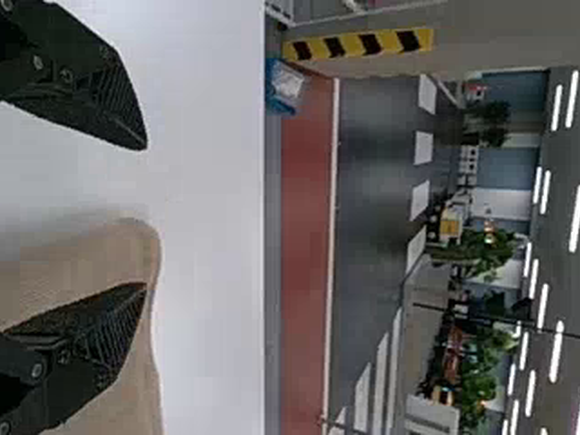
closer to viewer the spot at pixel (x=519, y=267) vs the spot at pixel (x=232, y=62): spot at pixel (x=232, y=62)
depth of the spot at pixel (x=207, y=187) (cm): 46.0
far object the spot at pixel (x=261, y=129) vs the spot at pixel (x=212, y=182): spot at pixel (x=261, y=129)
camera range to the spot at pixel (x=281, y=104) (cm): 210.8
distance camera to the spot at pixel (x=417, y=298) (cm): 693.4
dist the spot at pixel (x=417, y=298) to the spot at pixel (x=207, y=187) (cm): 704.0
